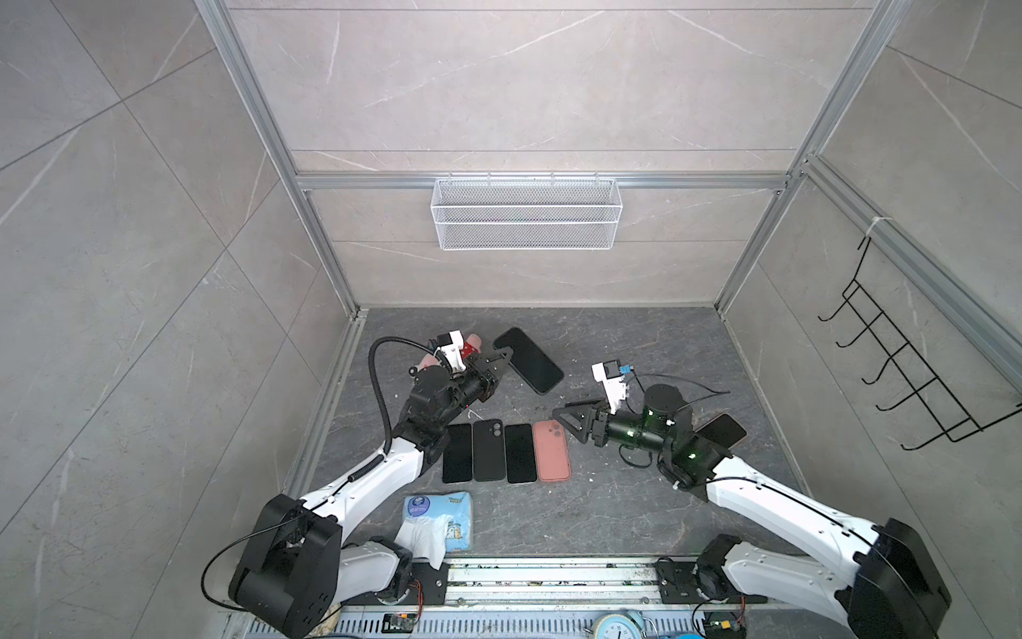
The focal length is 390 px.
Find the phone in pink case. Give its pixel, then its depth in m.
(520, 461), 0.906 m
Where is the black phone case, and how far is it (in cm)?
(489, 443), 92.7 cm
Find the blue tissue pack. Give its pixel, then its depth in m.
(458, 505), 0.795 m
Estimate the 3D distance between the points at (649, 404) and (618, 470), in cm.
37.2
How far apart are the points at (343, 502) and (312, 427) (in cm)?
64.8
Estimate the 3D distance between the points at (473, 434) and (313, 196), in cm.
72.4
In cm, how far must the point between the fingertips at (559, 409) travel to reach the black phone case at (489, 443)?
27.0
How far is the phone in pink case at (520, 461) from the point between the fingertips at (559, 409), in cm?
24.1
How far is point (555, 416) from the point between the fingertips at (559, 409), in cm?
3.5
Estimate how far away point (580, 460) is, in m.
0.914
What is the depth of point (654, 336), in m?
1.163
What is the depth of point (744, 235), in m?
1.084
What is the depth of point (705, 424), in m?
0.966
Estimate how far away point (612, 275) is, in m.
1.181
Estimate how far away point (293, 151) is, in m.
0.895
